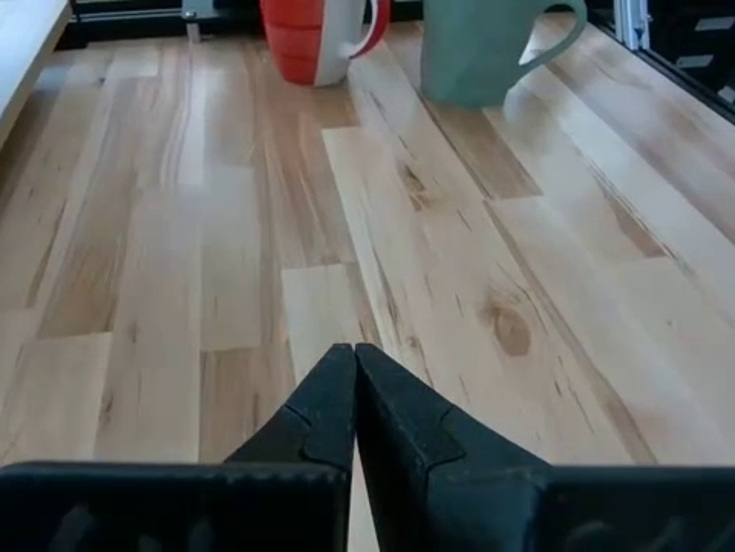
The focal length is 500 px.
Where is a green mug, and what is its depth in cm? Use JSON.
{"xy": [478, 29], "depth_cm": 35.2}
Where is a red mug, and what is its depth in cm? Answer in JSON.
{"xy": [311, 25], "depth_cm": 37.7}
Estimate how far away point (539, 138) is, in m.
0.366
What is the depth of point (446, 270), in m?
0.275
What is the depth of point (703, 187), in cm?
32.5
